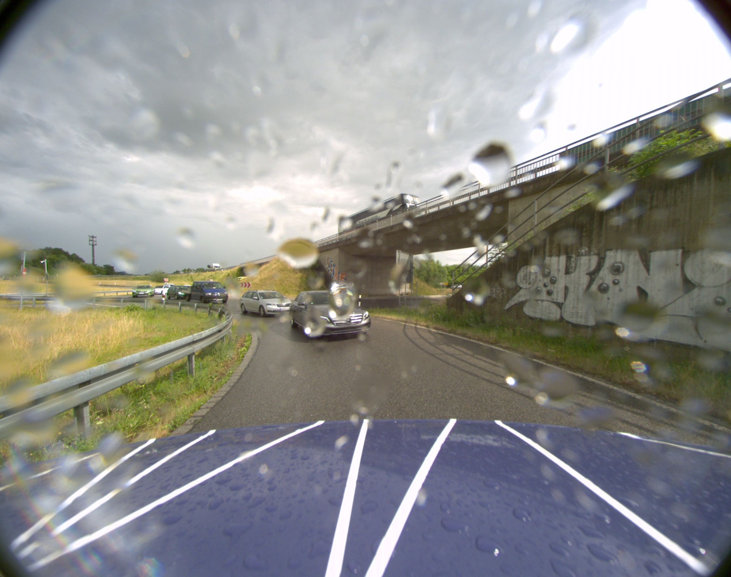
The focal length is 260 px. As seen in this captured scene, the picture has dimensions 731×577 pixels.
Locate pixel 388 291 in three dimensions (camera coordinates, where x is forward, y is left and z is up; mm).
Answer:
(34645, -2864, 0)

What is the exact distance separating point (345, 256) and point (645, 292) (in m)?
28.2

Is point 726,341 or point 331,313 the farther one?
point 331,313

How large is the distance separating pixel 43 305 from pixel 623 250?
35.4 metres

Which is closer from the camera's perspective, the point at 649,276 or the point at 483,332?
the point at 649,276

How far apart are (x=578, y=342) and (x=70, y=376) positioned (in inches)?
441

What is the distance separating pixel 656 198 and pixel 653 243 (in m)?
0.88

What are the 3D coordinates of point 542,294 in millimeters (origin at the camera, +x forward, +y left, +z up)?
(7494, -5120, -89)

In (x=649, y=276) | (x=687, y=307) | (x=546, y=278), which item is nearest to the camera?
(x=687, y=307)

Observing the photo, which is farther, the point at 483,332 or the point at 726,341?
the point at 483,332

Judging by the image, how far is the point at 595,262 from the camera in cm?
619

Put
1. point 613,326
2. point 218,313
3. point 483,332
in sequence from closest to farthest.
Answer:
1. point 613,326
2. point 483,332
3. point 218,313

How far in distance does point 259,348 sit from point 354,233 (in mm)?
21860

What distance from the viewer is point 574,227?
662cm

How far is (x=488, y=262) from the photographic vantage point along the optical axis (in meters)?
9.95

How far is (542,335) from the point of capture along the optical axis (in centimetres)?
659

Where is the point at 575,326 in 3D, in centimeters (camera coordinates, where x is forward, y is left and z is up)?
(656, -534, -91)

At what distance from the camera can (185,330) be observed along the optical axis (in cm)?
1055

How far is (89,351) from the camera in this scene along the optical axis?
7325mm

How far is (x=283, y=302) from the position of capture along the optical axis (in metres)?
14.1

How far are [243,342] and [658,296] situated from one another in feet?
34.7

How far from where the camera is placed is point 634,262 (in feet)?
17.7

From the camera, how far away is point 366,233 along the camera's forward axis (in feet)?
84.5
